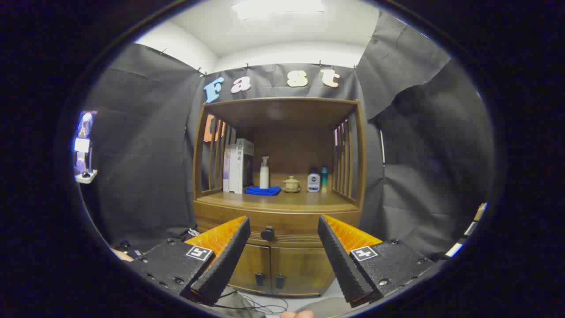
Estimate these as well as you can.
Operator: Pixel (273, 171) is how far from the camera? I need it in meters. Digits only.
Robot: 0.738
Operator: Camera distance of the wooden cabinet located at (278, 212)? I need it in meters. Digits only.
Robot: 0.378
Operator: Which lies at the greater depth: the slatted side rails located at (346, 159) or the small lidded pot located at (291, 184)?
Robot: small lidded pot
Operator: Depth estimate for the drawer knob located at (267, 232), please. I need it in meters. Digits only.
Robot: 0.324
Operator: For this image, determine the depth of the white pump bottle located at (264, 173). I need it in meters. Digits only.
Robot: 0.686
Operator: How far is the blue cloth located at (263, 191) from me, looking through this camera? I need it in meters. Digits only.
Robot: 0.587
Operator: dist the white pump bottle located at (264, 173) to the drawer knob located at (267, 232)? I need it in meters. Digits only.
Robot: 0.395
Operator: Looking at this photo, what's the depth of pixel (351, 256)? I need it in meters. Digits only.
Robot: 0.061
